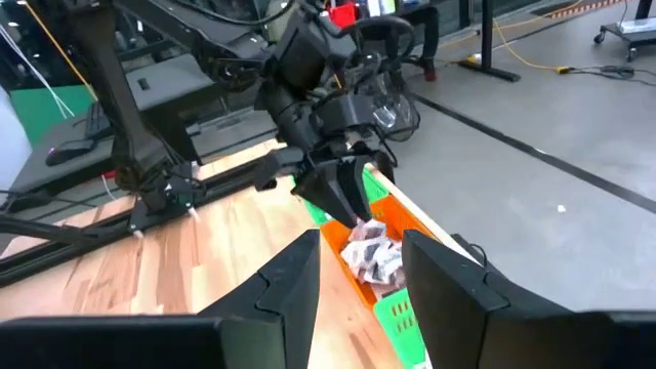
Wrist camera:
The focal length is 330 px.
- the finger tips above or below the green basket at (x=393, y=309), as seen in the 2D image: above
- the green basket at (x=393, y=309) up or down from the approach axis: down
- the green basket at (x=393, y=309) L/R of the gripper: right
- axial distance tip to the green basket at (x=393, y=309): 17.7cm
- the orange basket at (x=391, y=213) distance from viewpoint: 47.1cm
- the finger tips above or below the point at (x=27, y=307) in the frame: above
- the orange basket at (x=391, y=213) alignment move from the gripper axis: right: 6.9cm, down: 14.9cm
